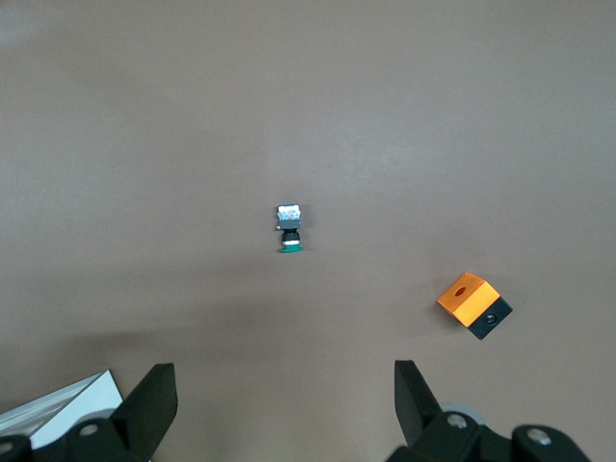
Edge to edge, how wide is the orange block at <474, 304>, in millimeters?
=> 95
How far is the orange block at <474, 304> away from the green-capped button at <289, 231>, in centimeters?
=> 31.3
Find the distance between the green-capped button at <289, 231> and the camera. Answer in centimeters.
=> 61.5
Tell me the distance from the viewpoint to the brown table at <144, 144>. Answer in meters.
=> 0.619
